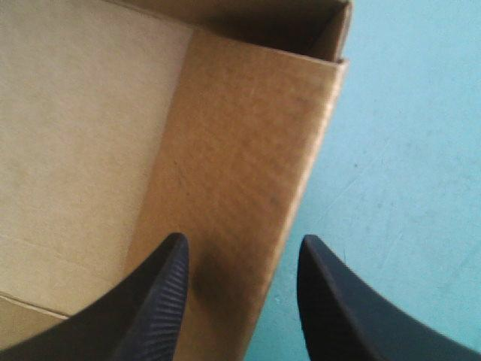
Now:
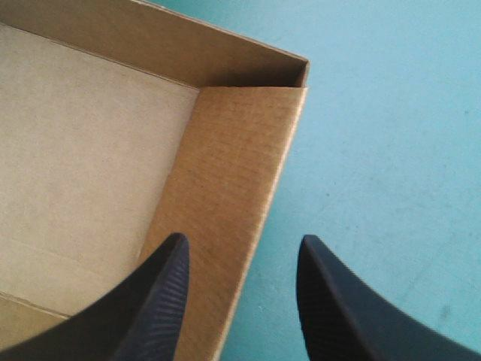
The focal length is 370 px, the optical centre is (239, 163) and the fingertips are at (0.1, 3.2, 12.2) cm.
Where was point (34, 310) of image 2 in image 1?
[16, 305]
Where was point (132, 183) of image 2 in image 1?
[110, 159]
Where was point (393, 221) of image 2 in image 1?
[434, 197]
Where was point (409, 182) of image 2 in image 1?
[455, 149]
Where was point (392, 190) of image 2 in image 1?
[434, 159]
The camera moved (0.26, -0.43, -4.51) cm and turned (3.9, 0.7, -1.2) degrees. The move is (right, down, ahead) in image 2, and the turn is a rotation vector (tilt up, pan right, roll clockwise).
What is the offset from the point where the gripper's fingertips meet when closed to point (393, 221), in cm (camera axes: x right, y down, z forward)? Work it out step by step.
In image 1: (434, 197)
Lens distortion: small
With the camera's turn undone = (434, 197) rotated by (-3.9, -0.7, 1.2) degrees = (429, 226)
Shift in x = 429 − 393 = 36 px
Pixels from centre = 429 − 239 = 190 px
Depth = (focal length × move right − pixels from centre × move ahead) ÷ shift = (370 × 0.26 − 190 × (-4.51)) ÷ 36 = (96.2 − (-856.9)) ÷ 36 = 953.1 ÷ 36 = 26.5 cm
Right of the camera = (x − centre x) × depth ÷ focal length = (393 − 239) × 26.5 ÷ 370 = 11.0 cm
Down from the camera = (y − centre y) × depth ÷ focal length = (221 − 163) × 26.5 ÷ 370 = 4.2 cm
From the fingertips = (right, down, depth) − fingertips = (11.0, 4.2, 26.5) − (0.1, 3.2, 12.2) = (10.9, 1.0, 14.3) cm
Between the fingers? no
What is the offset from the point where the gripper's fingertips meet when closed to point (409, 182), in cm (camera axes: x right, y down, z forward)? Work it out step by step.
In image 1: (455, 149)
Lens distortion: small
With the camera's turn undone = (455, 149) rotated by (-3.9, -0.7, 1.2) degrees = (449, 179)
Shift in x = 449 − 409 = 40 px
Pixels from centre = 449 − 239 = 210 px
Depth = (focal length × move right − pixels from centre × move ahead) ÷ shift = (370 × 0.26 − 210 × (-4.51)) ÷ 40 = (96.2 − (-947.1)) ÷ 40 = 1043.3 ÷ 40 = 26.1 cm
Right of the camera ≈ 11.8 cm
Down from the camera ≈ 1.3 cm
From the fingertips = (right, down, depth) − fingertips = (11.8, 1.3, 26.1) − (0.1, 3.2, 12.2) = (11.7, -1.9, 13.9) cm
Between the fingers? no
